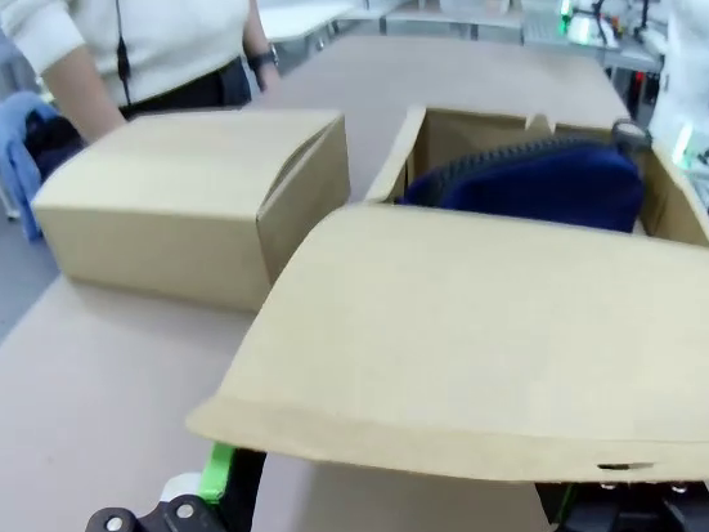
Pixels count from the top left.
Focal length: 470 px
Q1. Camera-to-navy pouch seen at x=533, y=187 range?
A1. 0.316 m

Q2. How much distance separates the camera from point x=94, y=423?
A2. 0.274 m

Q3. Please determine whether point x=8, y=142 is closer to the camera than point x=264, y=61.
A3. no

Q4. How far into the scene is point x=678, y=180, counting from the camera?
A4. 0.305 m

Q5. Distance of point x=35, y=414 relative to the navy pouch seen at x=533, y=187?
A5. 0.406 m

Q6. How far back from the lens is point x=332, y=98?
A6. 0.679 m

Q7. Relative to the camera, is point x=35, y=414 nearer than point x=701, y=521?
A7. no

